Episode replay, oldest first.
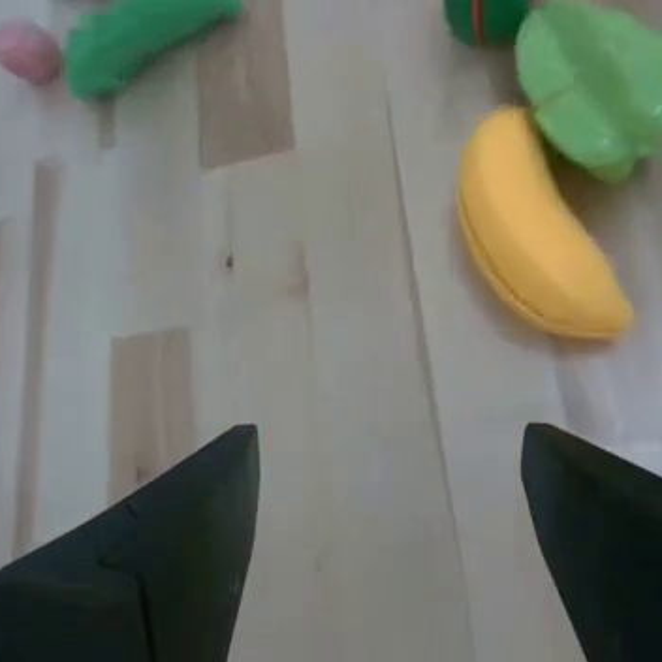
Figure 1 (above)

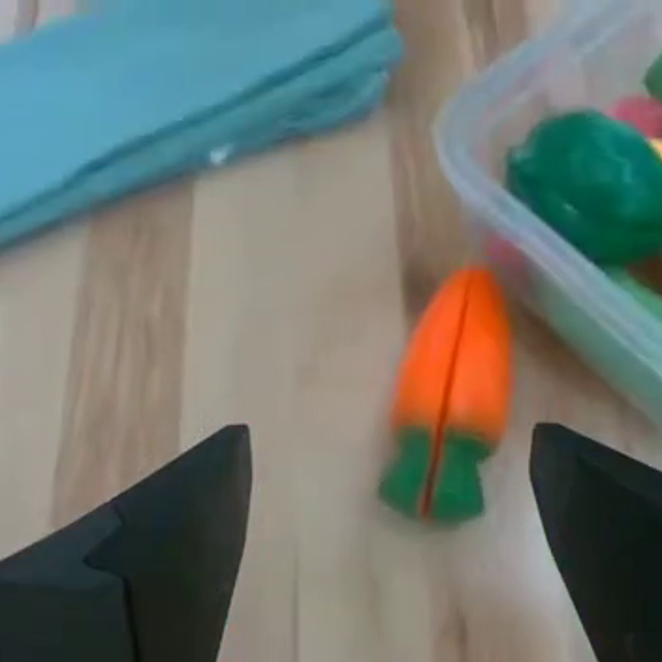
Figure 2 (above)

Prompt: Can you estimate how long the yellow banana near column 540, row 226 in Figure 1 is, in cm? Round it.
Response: 8 centimetres

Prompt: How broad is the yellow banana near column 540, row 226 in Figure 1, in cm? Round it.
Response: 4 centimetres

